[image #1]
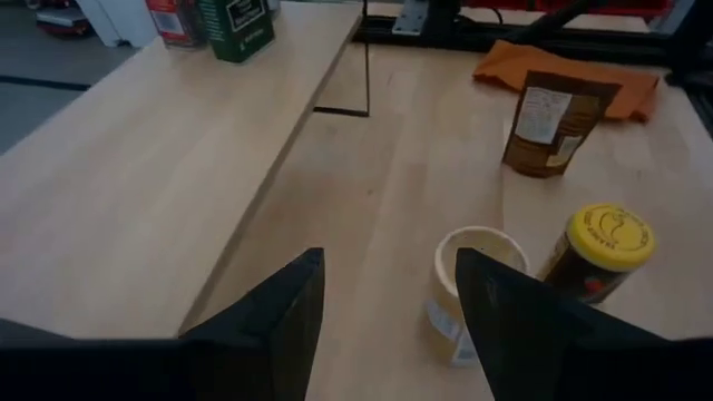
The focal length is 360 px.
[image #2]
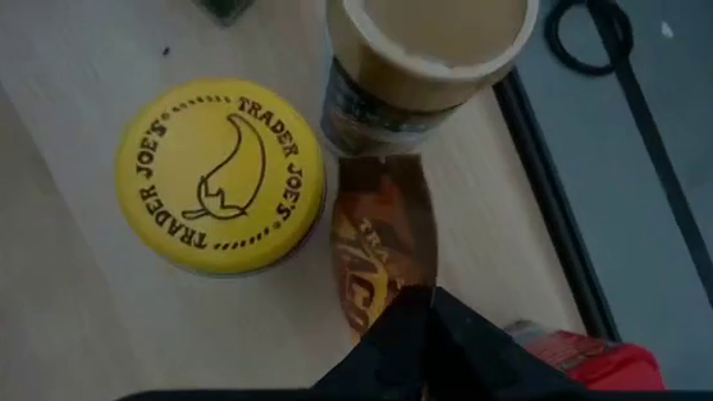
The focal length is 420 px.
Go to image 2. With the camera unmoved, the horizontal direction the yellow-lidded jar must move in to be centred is right.
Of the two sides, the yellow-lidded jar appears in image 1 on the right.
